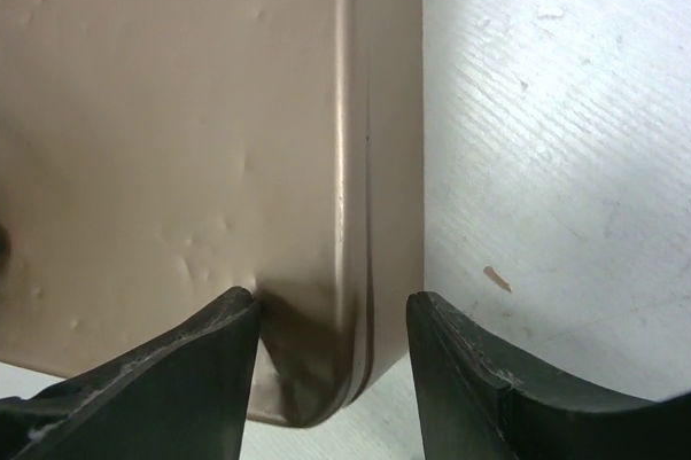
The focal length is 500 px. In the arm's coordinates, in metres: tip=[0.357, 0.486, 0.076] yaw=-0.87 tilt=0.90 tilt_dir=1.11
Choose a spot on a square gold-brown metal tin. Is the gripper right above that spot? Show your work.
Square gold-brown metal tin: at (194, 93)
Spot straight below the gripper: (331, 299)
Offset right in the picture ≈ -0.043 m
Offset up in the picture ≈ 0.062 m
Picture right, in the arm's axes = (cos(yaw), sin(yaw)) = (cos(-0.87), sin(-0.87)) = (0.645, -0.764)
Picture up, in the arm's axes = (-sin(yaw), cos(yaw)) = (0.764, 0.645)
Move = offset right × picture right + offset up × picture up = -0.043 × (0.645, -0.764) + 0.062 × (0.764, 0.645) = (0.020, 0.073) m
Goal = tip + move = (0.357, 0.486) + (0.020, 0.073) = (0.377, 0.559) m
Distance to move = √(0.020² + 0.073²) = 0.076 m
Lined up (within 0.02 m)? 0.076 ≥ 0.02, so no
